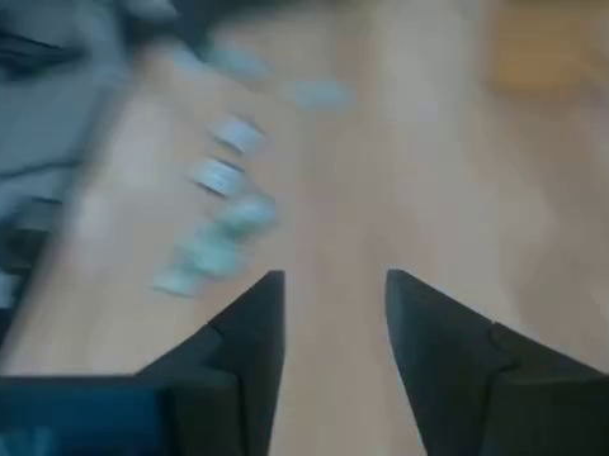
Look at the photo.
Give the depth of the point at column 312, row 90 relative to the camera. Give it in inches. Its depth is about 19.0 inches.
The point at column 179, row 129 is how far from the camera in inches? 19.9 inches or so.
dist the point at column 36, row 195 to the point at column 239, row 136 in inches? It comes to 9.3 inches.
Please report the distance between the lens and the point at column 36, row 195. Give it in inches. Depth: 17.7 inches.
